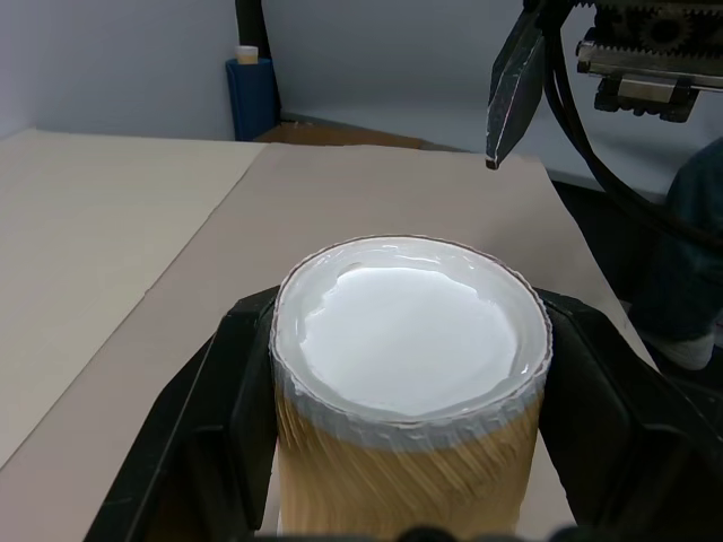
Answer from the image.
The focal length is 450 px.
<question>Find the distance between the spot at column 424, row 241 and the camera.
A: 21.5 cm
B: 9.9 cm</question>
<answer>B</answer>
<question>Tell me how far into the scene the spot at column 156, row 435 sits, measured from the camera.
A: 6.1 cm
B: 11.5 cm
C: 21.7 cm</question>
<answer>A</answer>
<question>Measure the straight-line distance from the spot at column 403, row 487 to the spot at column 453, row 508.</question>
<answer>0.9 cm</answer>
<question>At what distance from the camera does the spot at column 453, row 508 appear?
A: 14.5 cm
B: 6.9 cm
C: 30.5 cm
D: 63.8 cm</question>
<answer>B</answer>
